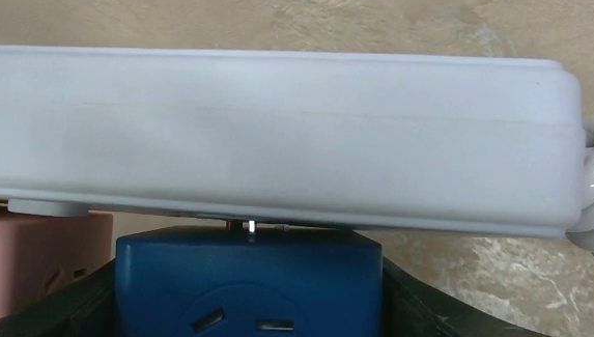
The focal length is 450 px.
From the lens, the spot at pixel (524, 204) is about 8 centimetres away.
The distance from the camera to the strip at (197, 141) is 8 centimetres.
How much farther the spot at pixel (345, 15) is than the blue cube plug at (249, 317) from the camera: 13 centimetres.
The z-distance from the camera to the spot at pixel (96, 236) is 14 centimetres.
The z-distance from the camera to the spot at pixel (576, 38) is 19 centimetres.
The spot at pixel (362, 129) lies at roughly 8 centimetres from the camera.
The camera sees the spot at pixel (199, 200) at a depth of 8 centimetres.
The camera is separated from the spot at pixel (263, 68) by 8 centimetres.
